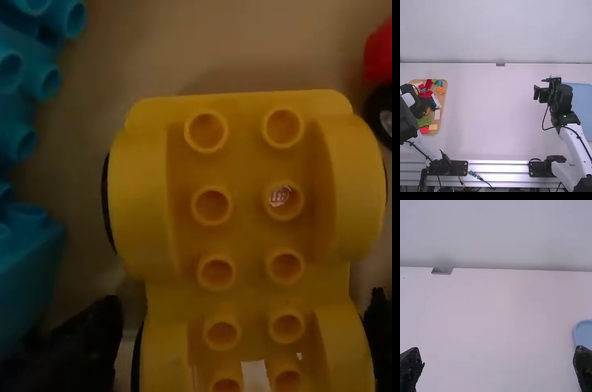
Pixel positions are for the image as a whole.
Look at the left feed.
The end effector points straight at the tan tray seen at (217, 41) after shifting 0.7 centimeters to the left and 7.3 centimeters up.
To be level with the tan tray seen at (217, 41), the gripper must still advance 2.6 centimeters.
